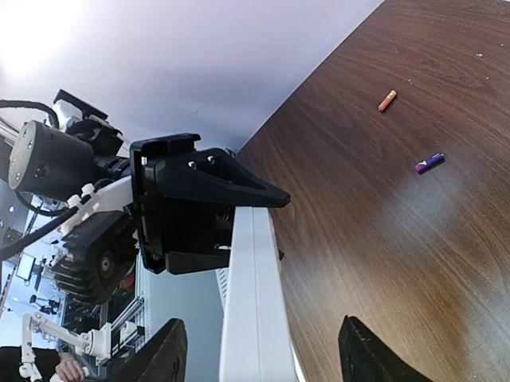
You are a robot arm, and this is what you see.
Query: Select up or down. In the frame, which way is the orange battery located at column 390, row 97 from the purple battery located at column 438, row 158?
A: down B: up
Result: B
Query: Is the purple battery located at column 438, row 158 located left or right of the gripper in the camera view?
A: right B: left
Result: A
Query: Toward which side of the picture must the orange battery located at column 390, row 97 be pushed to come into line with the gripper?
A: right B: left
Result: B
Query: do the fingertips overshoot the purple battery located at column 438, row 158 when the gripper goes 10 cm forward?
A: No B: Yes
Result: A
